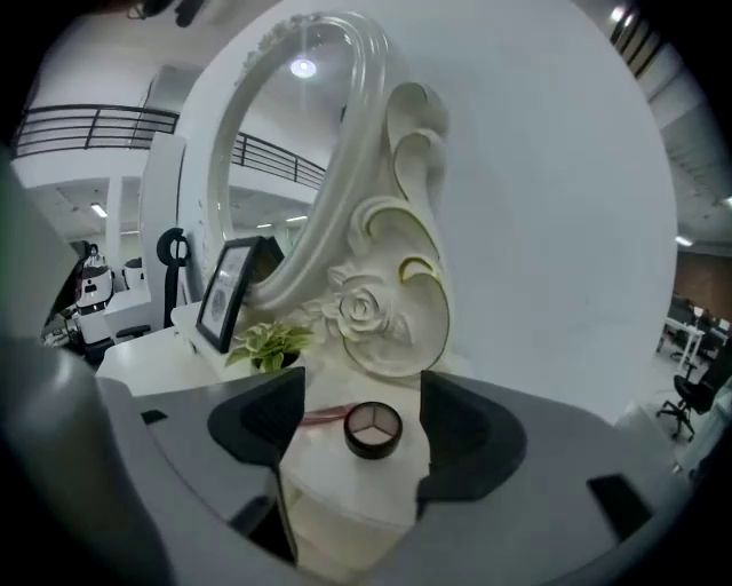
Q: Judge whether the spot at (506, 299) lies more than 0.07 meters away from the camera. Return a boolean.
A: True
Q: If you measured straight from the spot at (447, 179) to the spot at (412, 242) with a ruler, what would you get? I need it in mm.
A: 70
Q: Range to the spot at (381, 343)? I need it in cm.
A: 19.1
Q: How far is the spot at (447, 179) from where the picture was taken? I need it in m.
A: 0.136
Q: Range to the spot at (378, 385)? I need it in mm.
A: 194
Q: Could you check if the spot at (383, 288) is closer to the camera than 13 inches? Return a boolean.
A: True
